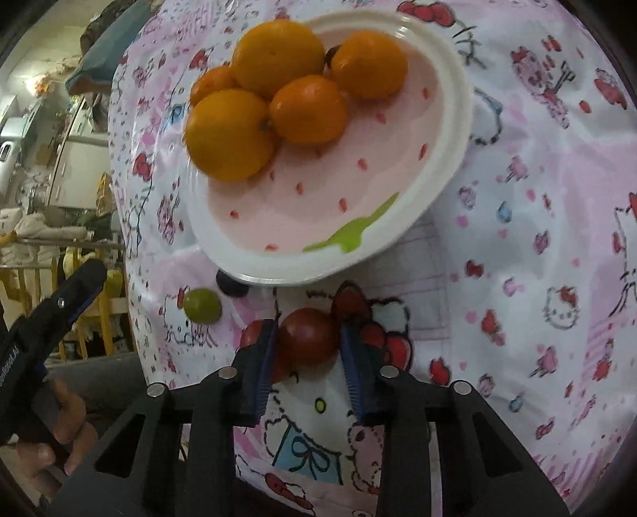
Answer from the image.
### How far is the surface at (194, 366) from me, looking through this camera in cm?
around 18.8 cm

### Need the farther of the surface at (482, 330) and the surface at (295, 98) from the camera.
the surface at (295, 98)

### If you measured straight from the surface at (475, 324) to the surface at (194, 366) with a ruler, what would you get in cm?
around 21.1 cm

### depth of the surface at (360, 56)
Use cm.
around 8.6 cm

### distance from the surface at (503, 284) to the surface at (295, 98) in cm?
around 13.0 cm

